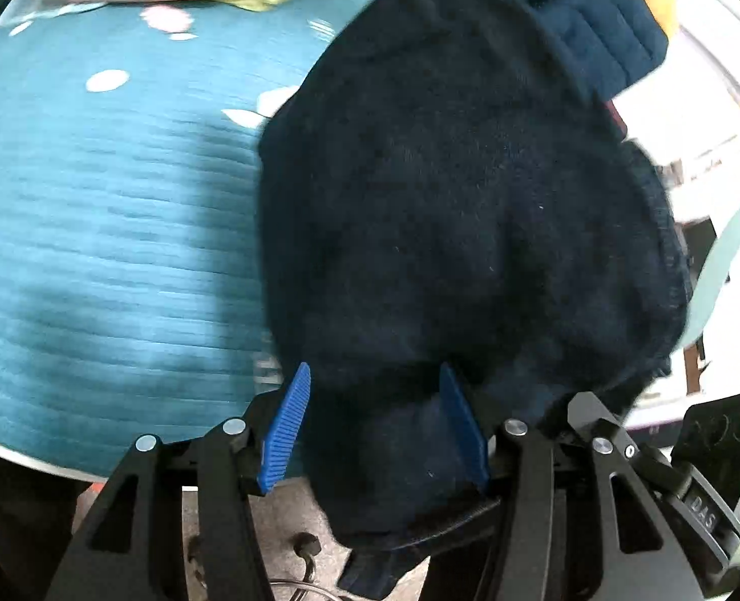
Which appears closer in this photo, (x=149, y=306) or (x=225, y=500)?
(x=225, y=500)

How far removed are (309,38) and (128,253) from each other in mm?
418

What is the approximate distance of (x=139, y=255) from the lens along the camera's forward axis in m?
0.169

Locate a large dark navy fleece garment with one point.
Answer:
[451,206]

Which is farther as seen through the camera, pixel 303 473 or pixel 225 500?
pixel 303 473

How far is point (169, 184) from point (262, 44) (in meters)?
0.266

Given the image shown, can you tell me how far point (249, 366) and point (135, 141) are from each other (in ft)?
0.700

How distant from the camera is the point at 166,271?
7.04 inches

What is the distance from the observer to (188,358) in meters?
0.173

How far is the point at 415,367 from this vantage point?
0.418 ft

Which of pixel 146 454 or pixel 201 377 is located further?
pixel 201 377

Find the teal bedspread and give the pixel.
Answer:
(96, 246)

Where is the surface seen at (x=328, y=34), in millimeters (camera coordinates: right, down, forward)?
(-70, -444, 376)

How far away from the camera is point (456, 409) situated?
0.097m

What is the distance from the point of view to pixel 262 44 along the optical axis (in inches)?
11.42

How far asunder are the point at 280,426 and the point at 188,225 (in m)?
0.179

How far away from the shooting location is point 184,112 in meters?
0.214

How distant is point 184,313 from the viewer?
0.180 meters

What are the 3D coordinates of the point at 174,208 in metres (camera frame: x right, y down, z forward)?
(-0.146, -0.067, 0.192)
